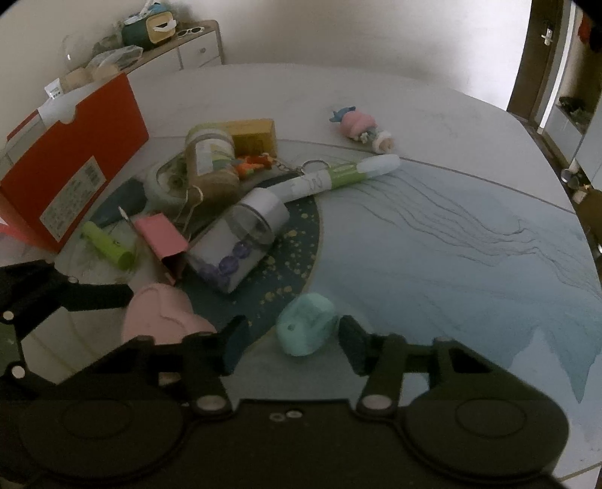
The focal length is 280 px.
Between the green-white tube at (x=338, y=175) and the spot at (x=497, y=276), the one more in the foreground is the spot at (x=497, y=276).
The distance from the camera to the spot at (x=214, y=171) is 7.8 inches.
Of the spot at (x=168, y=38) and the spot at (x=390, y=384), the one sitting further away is the spot at (x=168, y=38).
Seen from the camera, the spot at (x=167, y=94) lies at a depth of 16.9 inches.
